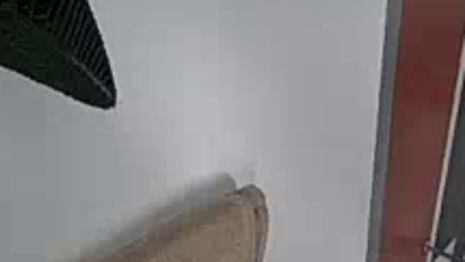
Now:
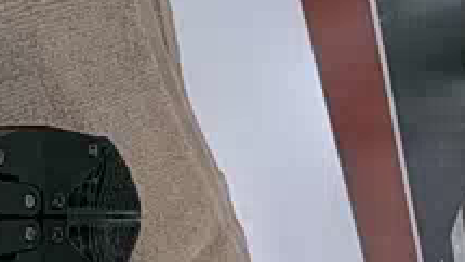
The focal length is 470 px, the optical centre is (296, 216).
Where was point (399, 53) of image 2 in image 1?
out of view
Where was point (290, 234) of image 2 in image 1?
[311, 174]
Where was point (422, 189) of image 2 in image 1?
[461, 165]
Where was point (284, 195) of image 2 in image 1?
[316, 139]
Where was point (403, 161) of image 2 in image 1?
[452, 131]
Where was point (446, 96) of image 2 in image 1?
out of view
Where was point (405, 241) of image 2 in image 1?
[426, 209]
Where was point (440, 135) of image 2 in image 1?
out of view
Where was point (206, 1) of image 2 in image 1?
out of view
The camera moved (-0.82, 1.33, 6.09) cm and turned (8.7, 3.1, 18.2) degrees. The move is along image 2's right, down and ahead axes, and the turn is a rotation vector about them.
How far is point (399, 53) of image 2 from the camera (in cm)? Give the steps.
Same point in image 1: out of view, so can't triangulate
Estimated depth ≈ 323.1 cm
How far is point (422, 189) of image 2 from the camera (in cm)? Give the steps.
Same point in image 1: (461, 165)
Lens distortion: small
Corrected for the turn = (461, 165) rotated by (-8.7, -3.1, -18.2) degrees = (419, 192)
Disparity in x = 419 - 422 = -3 px, too small to triangulate
Estimated depth ≈ 370.2 cm
